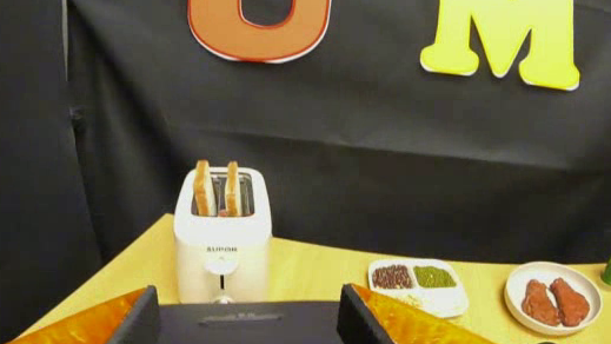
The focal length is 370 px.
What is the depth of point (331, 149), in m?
0.719
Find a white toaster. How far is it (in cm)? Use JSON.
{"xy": [220, 242], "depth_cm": 42.2}
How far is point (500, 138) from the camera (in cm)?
63.6
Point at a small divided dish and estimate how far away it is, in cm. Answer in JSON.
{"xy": [439, 301], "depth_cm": 48.6}
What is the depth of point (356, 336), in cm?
11.7
